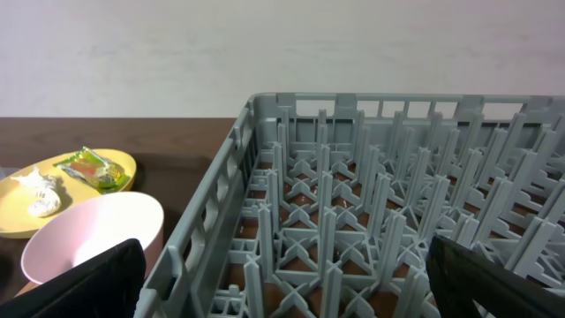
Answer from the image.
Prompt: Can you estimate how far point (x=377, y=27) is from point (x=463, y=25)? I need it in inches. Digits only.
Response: 6.0

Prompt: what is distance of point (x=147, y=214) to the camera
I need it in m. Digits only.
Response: 0.314

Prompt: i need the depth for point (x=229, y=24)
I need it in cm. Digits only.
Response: 53.5

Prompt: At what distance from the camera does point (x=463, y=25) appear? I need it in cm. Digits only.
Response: 51.2

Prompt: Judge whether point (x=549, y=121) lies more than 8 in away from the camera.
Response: yes

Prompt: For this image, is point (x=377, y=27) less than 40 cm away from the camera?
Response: no

